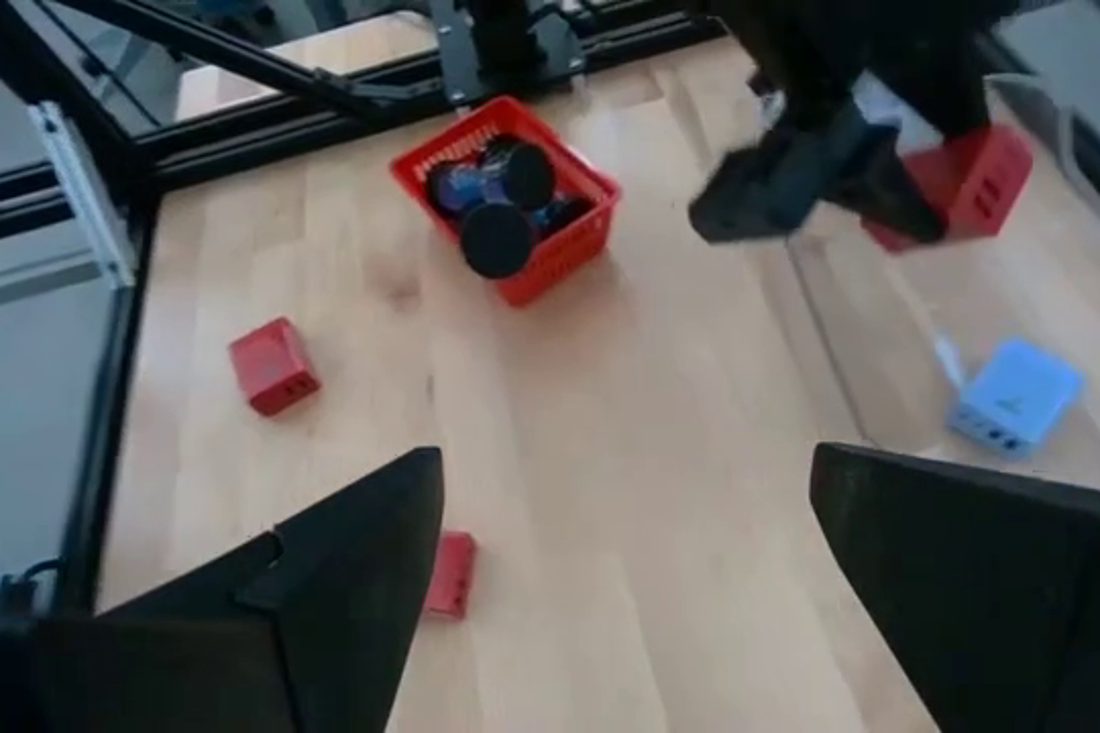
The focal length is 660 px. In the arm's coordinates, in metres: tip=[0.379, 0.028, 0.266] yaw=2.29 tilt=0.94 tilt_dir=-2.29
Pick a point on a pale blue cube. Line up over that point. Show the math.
Pale blue cube: pixel (1021, 389)
Going straight down, the gripper lands at: (688, 687)
Offset right in the picture ≈ 0.197 m
Offset up in the picture ≈ 0.143 m
Picture right, in the arm's axes = (cos(yaw), sin(yaw)) = (cos(2.29), sin(2.29)) = (-0.659, 0.752)
Picture up, in the arm's axes = (-sin(yaw), cos(yaw)) = (-0.752, -0.659)
Move = offset right × picture right + offset up × picture up = 0.197 × (-0.659, 0.752) + 0.143 × (-0.752, -0.659) = (-0.237, 0.054) m
Target = tip + move = (0.379, 0.028) + (-0.237, 0.054) = (0.142, 0.082) m
Length of the move = √((-0.237)² + 0.054²) = 0.243 m
Already lined up (within 0.02 m)? 0.243 ≥ 0.02, so no
